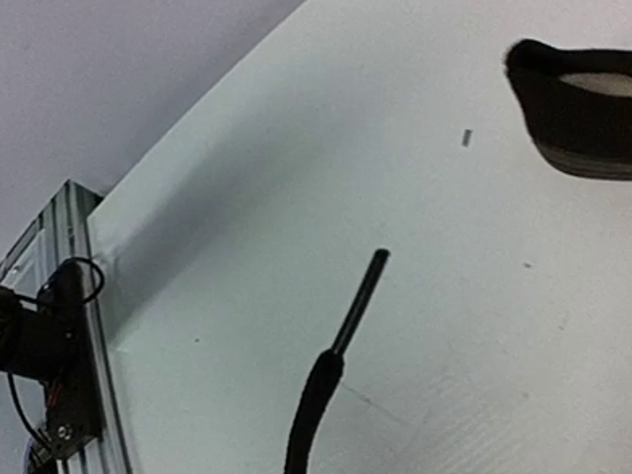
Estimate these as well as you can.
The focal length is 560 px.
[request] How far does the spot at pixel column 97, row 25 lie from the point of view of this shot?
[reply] roughly 46.5 cm
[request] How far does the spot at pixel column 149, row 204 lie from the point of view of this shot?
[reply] roughly 51.9 cm
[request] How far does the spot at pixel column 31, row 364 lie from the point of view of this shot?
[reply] roughly 43.9 cm
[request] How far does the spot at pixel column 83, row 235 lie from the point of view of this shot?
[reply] roughly 55.9 cm
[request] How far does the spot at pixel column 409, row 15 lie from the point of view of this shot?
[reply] roughly 41.2 cm
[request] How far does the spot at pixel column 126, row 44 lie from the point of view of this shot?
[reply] roughly 49.0 cm
